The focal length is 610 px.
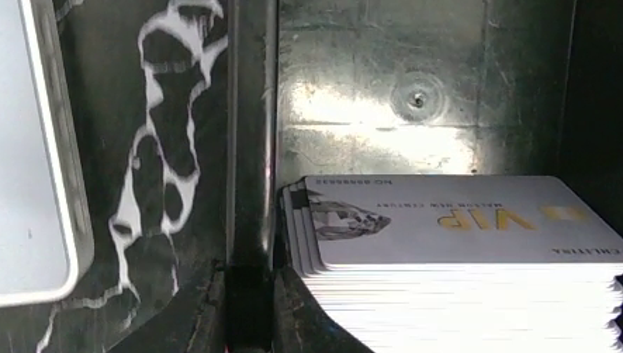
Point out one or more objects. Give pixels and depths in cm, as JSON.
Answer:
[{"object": "black open box", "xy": [432, 31], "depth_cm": 20.0}]

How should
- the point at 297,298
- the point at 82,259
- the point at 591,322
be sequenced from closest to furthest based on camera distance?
the point at 297,298 → the point at 591,322 → the point at 82,259

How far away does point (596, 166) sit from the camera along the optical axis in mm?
188

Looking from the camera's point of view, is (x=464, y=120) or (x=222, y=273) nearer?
(x=222, y=273)

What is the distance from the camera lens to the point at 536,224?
0.585ft

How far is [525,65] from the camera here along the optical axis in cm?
20.4

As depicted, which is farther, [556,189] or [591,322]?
[556,189]

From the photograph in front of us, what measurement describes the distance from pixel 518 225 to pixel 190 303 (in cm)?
10.4

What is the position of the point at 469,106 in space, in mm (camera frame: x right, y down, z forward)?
(51, -23, 205)

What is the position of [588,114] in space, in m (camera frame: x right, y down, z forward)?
(0.084, -0.019, 0.194)

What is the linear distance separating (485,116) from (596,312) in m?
0.072

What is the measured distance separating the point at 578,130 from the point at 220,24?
11.7 centimetres

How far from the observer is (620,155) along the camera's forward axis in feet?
0.584

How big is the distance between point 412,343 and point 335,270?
0.096 feet

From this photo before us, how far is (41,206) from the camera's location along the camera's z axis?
0.177 m

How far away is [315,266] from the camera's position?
154mm

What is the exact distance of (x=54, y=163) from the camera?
175mm

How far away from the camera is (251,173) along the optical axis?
0.411 ft
